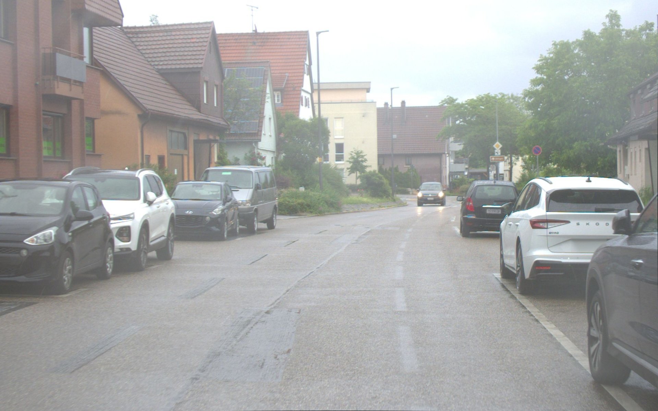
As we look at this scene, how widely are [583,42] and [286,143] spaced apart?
21.6 meters

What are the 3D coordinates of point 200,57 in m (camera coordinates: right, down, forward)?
(-5.75, -6.51, 53.52)

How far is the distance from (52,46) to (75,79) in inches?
99.8

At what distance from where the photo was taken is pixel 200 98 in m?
53.3

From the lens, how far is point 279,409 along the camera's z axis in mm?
8027

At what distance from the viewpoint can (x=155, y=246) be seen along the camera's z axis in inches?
769

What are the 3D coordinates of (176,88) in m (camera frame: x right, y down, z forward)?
(-6.57, -4.92, 51.35)

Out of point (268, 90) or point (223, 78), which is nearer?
point (223, 78)

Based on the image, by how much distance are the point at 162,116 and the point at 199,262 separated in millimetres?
23459

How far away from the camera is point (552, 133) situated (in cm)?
5849

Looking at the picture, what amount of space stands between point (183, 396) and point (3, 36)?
915 inches

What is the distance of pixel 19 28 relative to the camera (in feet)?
101

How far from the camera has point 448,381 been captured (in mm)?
9350

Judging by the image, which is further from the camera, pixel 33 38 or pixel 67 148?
pixel 67 148

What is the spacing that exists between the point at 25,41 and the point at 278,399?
2435cm

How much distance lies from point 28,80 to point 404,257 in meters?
12.2

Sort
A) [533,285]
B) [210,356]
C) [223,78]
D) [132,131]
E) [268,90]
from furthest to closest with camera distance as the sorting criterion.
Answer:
[268,90] → [223,78] → [132,131] → [533,285] → [210,356]

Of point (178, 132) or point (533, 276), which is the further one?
point (178, 132)

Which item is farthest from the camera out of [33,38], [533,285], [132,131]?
[132,131]

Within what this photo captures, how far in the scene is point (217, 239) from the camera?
2973cm

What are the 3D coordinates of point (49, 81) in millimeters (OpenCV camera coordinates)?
(-7686, -3304, 32580)

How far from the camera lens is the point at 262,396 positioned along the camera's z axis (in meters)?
8.58

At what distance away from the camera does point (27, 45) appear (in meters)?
30.9
